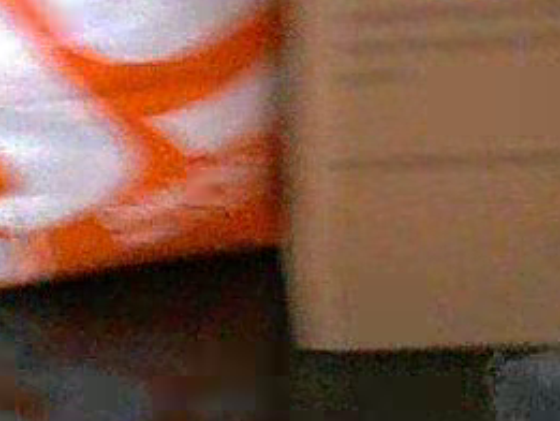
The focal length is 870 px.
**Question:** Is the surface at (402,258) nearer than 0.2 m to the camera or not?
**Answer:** no

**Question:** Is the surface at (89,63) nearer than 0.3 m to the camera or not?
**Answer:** no

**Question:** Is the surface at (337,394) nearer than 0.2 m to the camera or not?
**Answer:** no

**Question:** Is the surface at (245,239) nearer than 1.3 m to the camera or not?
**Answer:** yes

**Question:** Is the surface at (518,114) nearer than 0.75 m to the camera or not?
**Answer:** yes

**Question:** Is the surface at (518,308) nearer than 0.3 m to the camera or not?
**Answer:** no

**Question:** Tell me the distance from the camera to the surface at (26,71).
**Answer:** The surface at (26,71) sits about 0.48 m away.

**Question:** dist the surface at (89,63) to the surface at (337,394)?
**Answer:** About 0.23 m.

